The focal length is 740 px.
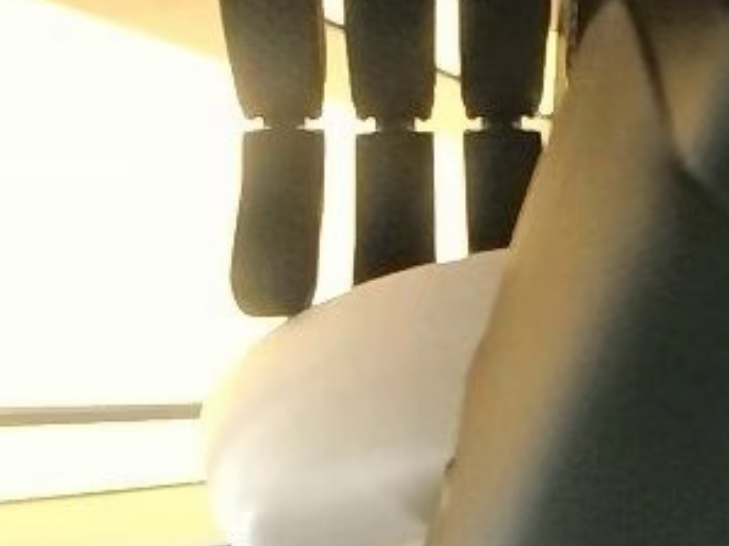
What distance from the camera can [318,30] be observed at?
0.423 ft

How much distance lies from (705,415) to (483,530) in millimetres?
30

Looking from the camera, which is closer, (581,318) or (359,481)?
(581,318)

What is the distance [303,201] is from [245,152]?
0.015 m

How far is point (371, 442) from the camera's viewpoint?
108mm

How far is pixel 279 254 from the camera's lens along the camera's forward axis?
14.3cm

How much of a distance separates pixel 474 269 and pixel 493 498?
2.9 cm

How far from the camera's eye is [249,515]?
129 millimetres

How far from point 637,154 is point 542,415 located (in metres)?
0.026

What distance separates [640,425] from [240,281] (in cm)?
9.5

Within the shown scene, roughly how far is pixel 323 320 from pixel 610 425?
5.6 cm

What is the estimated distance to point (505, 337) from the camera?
0.080 m

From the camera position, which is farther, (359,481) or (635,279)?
(359,481)

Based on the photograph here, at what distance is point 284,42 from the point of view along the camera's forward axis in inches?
5.11

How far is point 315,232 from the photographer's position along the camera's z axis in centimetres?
14.5

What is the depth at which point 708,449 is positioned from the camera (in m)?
0.063

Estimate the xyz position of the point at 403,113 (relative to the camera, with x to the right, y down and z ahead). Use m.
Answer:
(0.008, -0.031, 0.142)

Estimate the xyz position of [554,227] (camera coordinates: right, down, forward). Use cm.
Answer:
(1.8, -0.4, 6.9)

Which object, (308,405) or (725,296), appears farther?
(308,405)

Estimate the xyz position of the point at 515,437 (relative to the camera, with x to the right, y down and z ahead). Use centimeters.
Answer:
(1.5, 1.6, 7.4)

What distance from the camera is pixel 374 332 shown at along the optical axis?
106 millimetres
